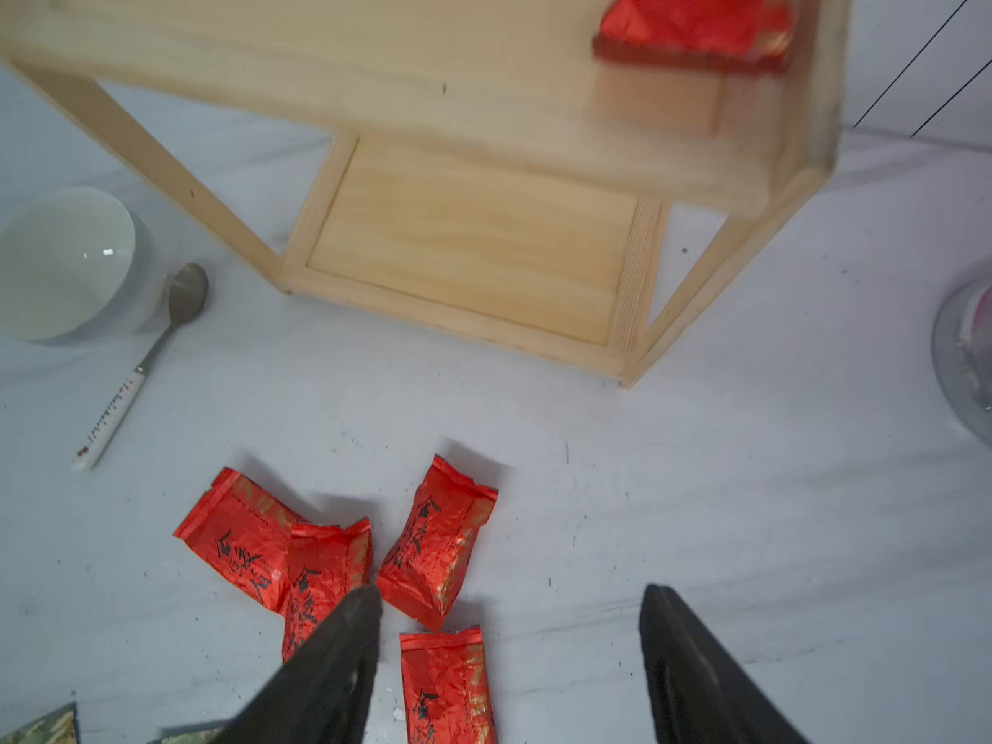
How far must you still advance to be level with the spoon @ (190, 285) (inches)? 11.8 in
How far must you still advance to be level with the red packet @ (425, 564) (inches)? 5.3 in
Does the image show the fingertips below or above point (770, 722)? above
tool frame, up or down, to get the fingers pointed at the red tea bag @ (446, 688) down
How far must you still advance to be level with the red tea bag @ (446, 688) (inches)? 3.6 in
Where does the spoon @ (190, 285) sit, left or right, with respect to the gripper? left
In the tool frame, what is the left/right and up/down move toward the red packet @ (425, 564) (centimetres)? 6.1 cm to the left; 14.7 cm down
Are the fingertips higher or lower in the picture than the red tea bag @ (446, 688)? higher
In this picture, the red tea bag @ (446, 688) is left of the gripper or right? left
